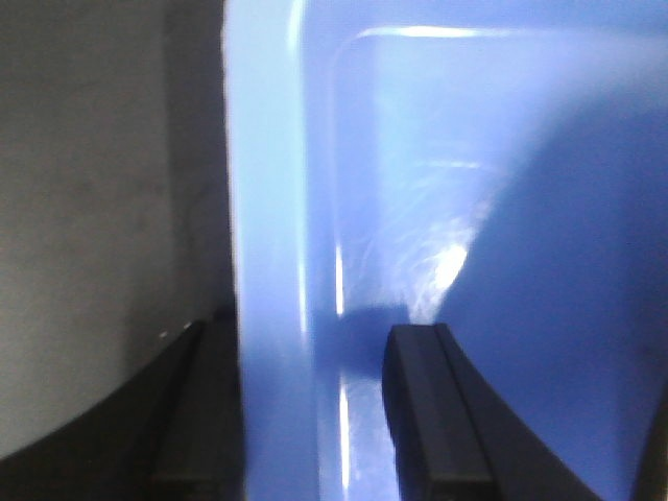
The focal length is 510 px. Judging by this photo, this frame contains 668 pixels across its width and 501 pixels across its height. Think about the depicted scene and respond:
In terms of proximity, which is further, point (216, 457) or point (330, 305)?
point (330, 305)

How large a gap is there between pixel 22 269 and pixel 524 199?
0.124 m

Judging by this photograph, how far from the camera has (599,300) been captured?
0.450 ft

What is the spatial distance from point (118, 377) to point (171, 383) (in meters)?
0.051

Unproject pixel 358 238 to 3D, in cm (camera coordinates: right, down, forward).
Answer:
(1.0, 0.2, 13.2)

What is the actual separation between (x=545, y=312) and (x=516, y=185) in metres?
0.035

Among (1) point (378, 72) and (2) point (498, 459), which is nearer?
(2) point (498, 459)

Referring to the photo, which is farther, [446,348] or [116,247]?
[116,247]

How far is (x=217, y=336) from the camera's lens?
0.341 ft

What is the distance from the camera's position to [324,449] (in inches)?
5.30

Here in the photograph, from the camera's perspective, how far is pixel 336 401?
132 mm

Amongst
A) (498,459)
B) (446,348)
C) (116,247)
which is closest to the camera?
(498,459)

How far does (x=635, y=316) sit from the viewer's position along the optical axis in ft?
0.454

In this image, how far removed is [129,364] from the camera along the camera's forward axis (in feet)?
0.424

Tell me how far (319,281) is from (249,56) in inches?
1.92

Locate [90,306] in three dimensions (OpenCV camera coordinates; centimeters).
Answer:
(-5.5, 1.8, 12.3)

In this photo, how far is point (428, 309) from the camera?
0.443ft

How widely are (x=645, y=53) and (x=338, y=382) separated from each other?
0.114 meters

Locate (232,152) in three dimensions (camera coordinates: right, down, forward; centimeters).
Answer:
(-1.6, -1.3, 9.0)

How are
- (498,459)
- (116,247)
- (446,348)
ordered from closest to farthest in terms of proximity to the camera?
(498,459) → (446,348) → (116,247)

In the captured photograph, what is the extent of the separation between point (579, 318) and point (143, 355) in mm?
113

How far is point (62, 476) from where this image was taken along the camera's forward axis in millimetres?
62

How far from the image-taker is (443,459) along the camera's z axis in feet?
0.241
